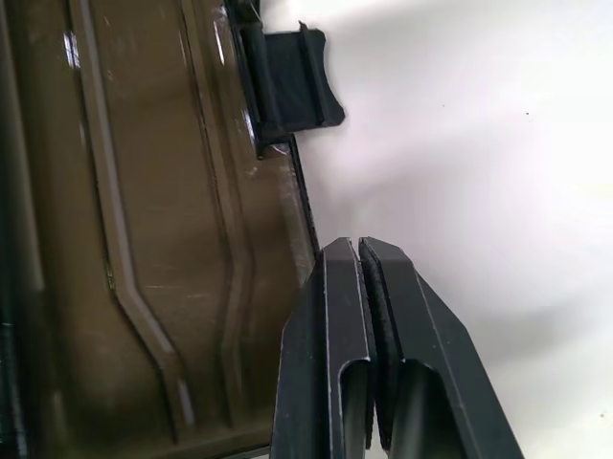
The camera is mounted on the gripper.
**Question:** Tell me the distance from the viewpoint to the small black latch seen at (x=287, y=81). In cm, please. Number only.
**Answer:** 11.7

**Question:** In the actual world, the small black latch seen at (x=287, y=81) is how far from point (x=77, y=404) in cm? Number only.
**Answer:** 10.5

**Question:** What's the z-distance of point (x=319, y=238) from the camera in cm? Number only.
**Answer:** 11.2

